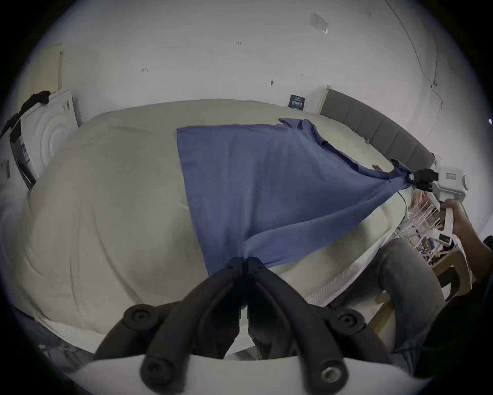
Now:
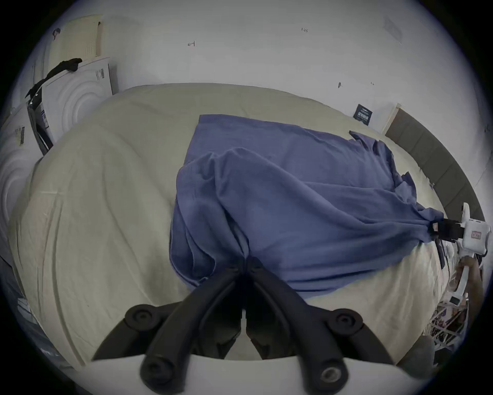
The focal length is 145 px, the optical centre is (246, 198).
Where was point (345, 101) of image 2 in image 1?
[279, 94]
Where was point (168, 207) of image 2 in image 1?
[179, 170]
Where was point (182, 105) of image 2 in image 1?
[157, 124]
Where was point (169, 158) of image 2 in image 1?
[168, 152]
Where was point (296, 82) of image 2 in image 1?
[235, 89]
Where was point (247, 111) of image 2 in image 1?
[203, 121]
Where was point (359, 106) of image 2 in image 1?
[292, 96]
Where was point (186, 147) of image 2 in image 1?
[176, 146]
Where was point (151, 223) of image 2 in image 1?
[173, 178]
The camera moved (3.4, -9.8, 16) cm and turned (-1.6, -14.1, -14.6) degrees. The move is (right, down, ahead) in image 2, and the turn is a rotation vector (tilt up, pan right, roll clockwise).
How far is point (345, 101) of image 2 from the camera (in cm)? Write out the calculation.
In image 1: (279, 94)
Lens distortion: too large to triangulate
Depth ≈ 72.9 cm
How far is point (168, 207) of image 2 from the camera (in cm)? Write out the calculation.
In image 1: (179, 170)
Lens distortion: too large to triangulate
Depth ≈ 13.7 cm
